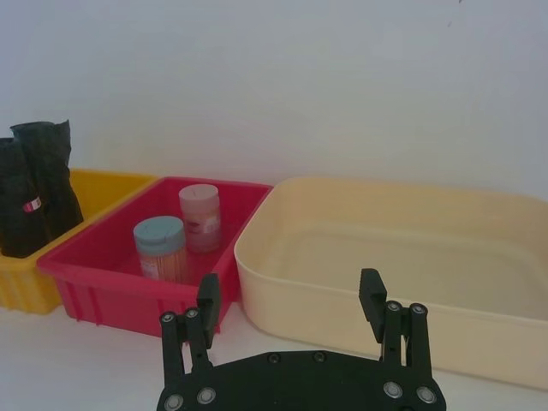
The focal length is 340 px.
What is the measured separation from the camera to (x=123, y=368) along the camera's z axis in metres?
0.302

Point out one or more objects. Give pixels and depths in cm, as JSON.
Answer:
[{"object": "tub", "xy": [342, 315], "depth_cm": 28.9}, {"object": "garbage bag", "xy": [16, 206], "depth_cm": 35.7}, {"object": "yellow bin", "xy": [26, 282], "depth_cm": 33.1}]

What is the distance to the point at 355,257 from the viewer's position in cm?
44.6

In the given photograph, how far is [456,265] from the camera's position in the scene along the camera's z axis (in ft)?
1.397

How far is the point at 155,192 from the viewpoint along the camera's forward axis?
1.556 feet

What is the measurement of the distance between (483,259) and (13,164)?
0.560 meters

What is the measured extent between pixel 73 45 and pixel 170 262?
423 millimetres

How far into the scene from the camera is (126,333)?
33.5cm

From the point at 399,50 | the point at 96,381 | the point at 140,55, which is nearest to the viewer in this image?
the point at 96,381

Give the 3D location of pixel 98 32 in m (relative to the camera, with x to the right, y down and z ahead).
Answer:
(-0.273, -0.267, 0.512)

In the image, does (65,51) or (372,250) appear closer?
(372,250)

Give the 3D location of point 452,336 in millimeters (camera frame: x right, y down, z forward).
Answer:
(144, 107, 272)

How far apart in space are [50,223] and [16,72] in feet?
1.153

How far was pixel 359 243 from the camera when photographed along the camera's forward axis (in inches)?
18.55

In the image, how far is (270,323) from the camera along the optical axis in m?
0.323

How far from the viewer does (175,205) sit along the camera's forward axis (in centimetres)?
50.8

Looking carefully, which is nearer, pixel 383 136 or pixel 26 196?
pixel 26 196

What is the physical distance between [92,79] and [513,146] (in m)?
0.635
